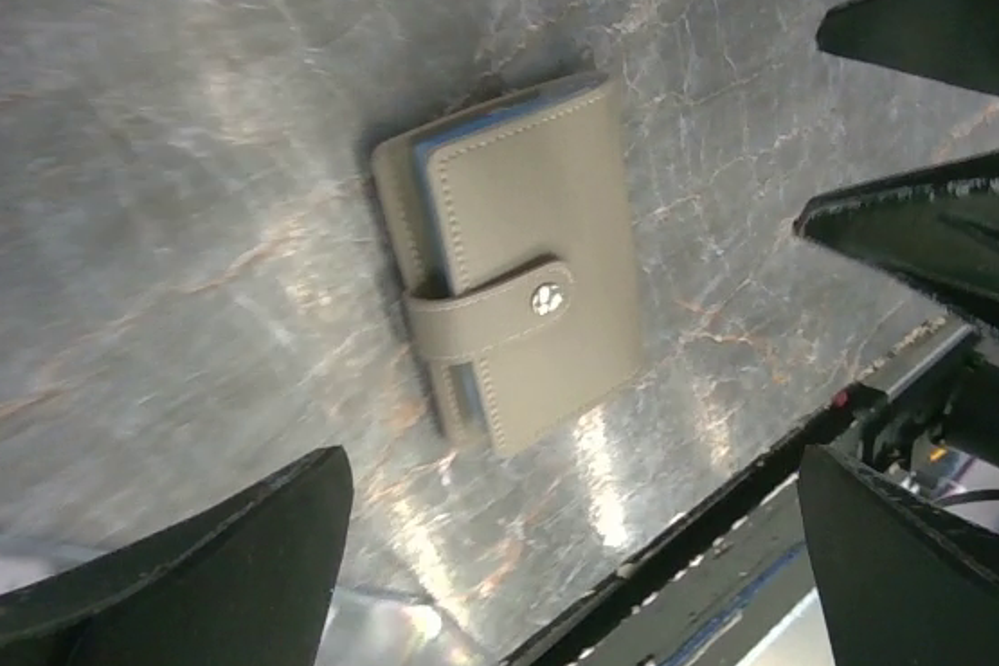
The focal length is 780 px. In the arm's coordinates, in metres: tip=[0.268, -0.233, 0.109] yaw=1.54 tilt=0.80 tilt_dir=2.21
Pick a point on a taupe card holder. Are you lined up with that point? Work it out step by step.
Taupe card holder: at (504, 188)
Where the gripper would land, going straight down: (352, 313)
Offset right in the picture ~ 0.039 m
Offset up in the picture ~ 0.033 m
Picture right, in the arm's axes = (cos(yaw), sin(yaw)) = (cos(1.54), sin(1.54)) = (0.031, 1.000)
Picture up, in the arm's axes = (-sin(yaw), cos(yaw)) = (-1.000, 0.031)
Move = offset right * picture right + offset up * picture up = 0.039 * (0.031, 1.000) + 0.033 * (-1.000, 0.031) = (-0.032, 0.040) m
New position = tip + move = (0.268, -0.233) + (-0.032, 0.040) = (0.236, -0.193) m
Distance to move = sqrt((-0.032)**2 + 0.040**2) = 0.051 m
Lined up (within 0.02 m)? 0.051 >= 0.02, so no
